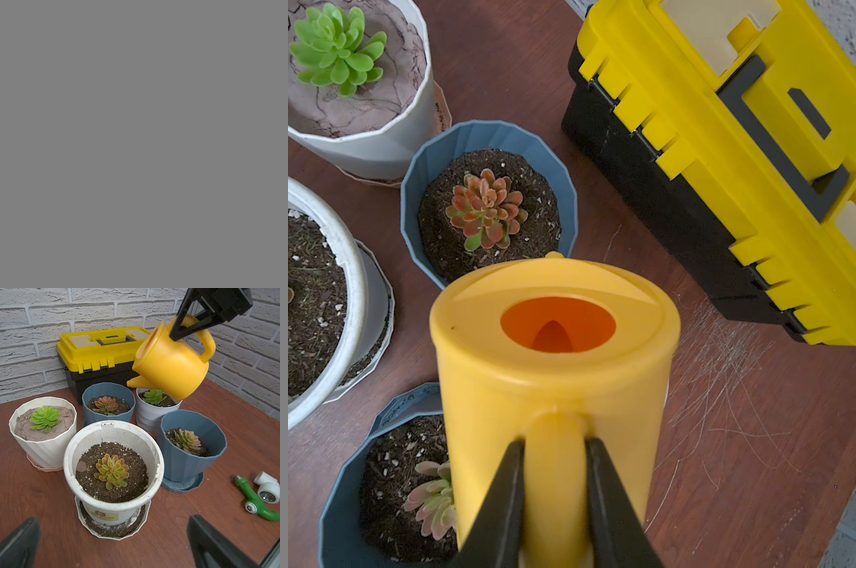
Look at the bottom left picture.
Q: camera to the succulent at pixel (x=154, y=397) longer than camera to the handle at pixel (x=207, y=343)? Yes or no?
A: Yes
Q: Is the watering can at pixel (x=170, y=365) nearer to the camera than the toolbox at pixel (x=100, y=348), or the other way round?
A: The watering can
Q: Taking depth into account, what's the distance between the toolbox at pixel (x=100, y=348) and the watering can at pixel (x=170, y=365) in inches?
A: 11.0 inches
